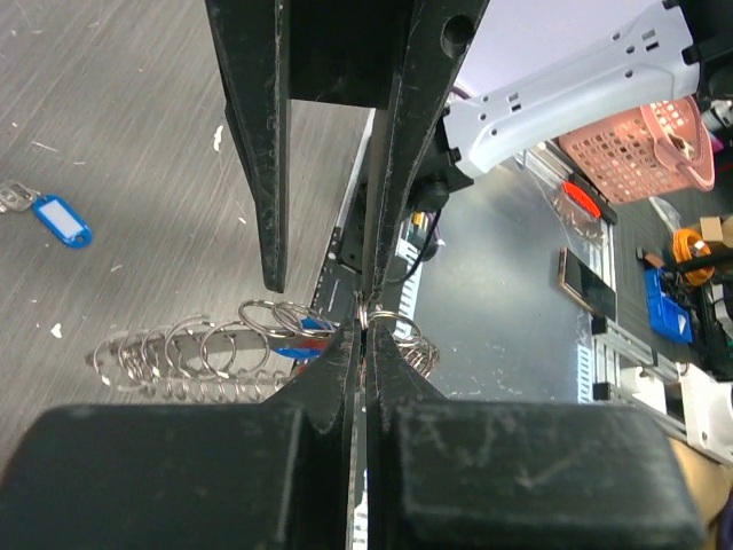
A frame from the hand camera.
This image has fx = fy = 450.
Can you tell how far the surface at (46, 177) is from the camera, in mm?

Around 360mm.

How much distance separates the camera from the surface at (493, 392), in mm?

Maybe 584mm.

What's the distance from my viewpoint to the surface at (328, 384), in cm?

Roughly 8.9cm.

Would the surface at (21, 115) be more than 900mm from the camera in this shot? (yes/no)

no

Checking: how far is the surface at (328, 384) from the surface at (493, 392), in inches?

Approximately 21.3in.

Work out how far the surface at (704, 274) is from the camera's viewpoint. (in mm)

About 3250mm.

